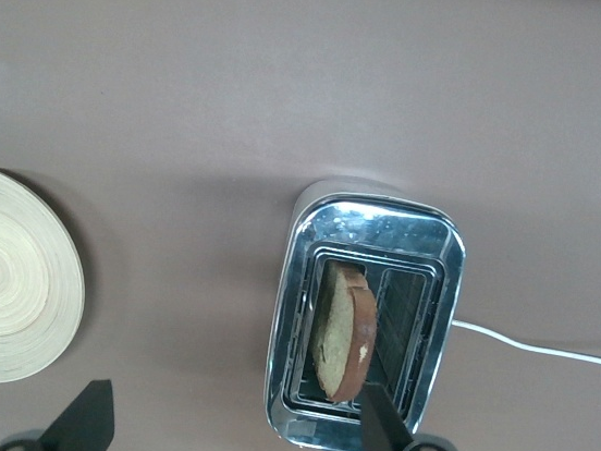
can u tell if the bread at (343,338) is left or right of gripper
Right
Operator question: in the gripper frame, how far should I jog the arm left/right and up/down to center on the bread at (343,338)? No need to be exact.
Right: 7 centimeters, then down: 4 centimeters
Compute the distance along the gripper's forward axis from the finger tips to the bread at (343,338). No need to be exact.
17 centimeters
